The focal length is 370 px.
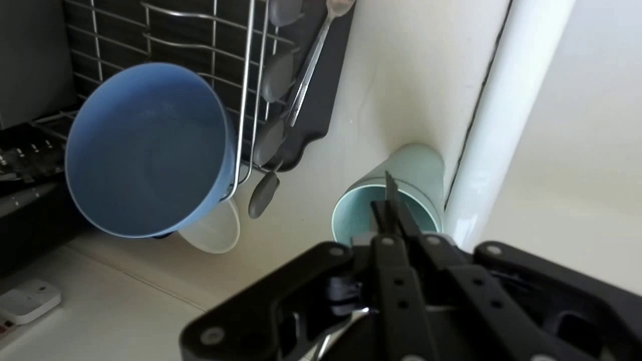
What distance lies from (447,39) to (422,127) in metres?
0.088

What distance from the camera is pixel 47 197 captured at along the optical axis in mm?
485

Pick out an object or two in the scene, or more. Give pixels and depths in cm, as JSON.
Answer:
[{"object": "spoon", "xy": [309, 68], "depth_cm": 38.3}, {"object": "blue bowl", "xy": [150, 150], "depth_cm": 41.1}, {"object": "tines", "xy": [391, 187], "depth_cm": 17.0}]

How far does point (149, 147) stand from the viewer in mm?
410

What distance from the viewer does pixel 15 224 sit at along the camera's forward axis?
1.480 feet

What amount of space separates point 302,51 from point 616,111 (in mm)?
403

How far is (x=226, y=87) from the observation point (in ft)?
1.341

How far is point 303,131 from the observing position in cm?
42.3

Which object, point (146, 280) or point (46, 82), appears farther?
point (146, 280)

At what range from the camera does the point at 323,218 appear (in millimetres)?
490

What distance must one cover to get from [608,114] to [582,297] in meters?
0.489

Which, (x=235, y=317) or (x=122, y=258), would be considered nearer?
(x=235, y=317)

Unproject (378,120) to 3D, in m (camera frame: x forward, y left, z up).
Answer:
(0.402, -0.060, 0.068)

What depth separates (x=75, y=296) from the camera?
0.526 metres

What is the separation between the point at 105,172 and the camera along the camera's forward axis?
1.242 feet

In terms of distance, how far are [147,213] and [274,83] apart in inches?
7.78

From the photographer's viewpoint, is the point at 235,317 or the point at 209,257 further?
the point at 209,257

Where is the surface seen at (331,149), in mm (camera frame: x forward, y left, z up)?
(440, -9, 40)
